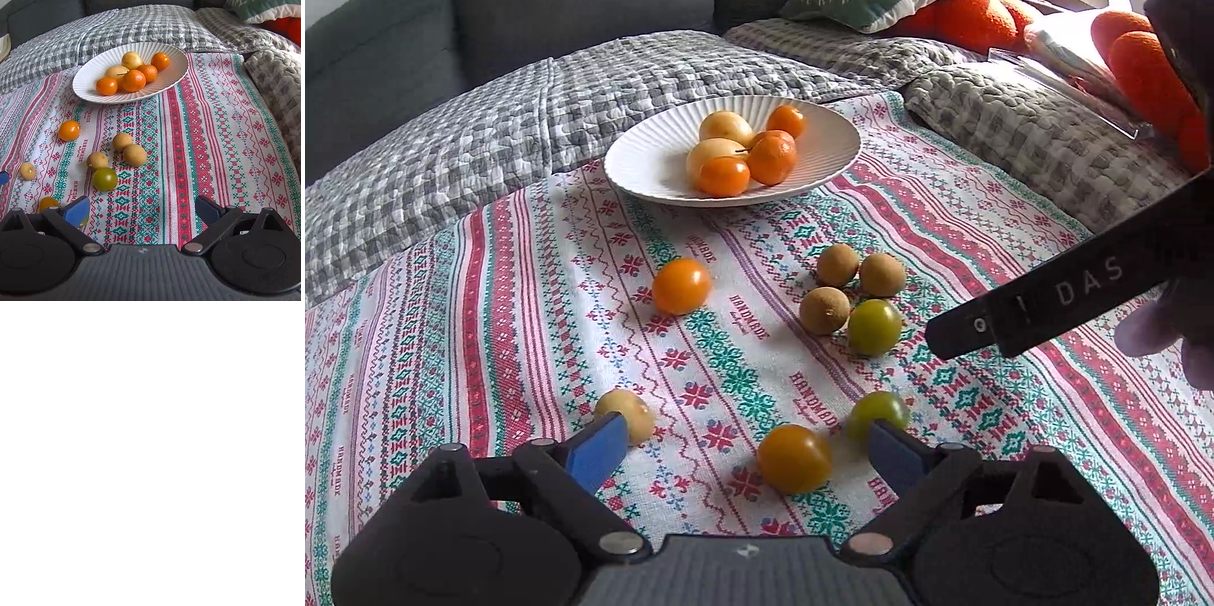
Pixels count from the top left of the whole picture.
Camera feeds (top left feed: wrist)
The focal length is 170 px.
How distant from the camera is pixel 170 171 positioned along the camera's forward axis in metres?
0.20

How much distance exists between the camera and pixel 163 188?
0.19 metres

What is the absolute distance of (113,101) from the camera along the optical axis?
0.22 meters

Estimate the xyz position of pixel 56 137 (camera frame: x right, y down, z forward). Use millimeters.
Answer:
(-155, -23, 258)

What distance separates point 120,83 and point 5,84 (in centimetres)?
48.4

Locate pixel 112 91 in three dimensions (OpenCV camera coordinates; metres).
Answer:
(-0.058, -0.092, 0.253)

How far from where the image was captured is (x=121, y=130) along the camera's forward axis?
24.7cm

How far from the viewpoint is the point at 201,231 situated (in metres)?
0.16

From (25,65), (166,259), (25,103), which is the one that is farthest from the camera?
(25,65)

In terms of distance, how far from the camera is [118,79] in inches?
10.10

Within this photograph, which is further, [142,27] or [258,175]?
[142,27]

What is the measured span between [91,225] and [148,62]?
305 mm

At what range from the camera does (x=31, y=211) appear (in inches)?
7.37

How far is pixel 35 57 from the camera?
14.92 inches

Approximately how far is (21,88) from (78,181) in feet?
1.40

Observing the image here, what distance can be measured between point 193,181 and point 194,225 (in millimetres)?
50

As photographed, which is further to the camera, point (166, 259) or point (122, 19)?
point (122, 19)

